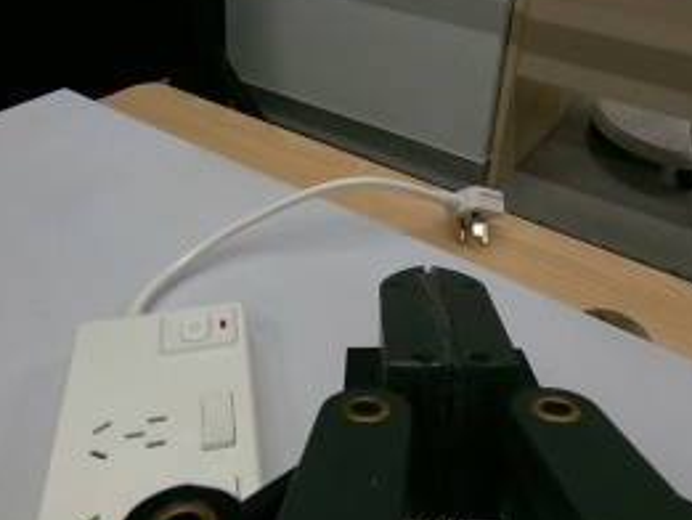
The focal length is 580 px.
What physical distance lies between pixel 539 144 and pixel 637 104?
1.682 ft

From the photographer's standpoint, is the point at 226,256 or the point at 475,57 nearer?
the point at 226,256

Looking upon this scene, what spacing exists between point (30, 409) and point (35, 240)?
0.489 feet

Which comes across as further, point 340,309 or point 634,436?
point 340,309

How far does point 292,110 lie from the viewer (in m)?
1.84

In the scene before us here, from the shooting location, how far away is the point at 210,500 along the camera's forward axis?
60mm

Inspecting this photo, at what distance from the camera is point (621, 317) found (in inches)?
14.29

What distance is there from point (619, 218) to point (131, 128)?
1303 mm

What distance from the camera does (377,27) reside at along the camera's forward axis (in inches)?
59.40

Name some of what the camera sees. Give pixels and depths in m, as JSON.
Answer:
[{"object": "plug", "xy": [478, 213], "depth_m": 0.413}]

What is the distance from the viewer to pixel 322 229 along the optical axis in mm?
405

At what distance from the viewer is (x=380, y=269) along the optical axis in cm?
37.2

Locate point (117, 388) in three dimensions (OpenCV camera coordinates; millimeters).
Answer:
(-105, 60, 271)

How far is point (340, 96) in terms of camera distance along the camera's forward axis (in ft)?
5.58

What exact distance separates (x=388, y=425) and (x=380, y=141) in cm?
167.0

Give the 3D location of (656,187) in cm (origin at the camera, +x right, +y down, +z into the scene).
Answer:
(87.8, -20.6, 158.3)

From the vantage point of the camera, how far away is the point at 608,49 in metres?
1.24

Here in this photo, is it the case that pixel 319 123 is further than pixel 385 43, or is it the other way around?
pixel 319 123
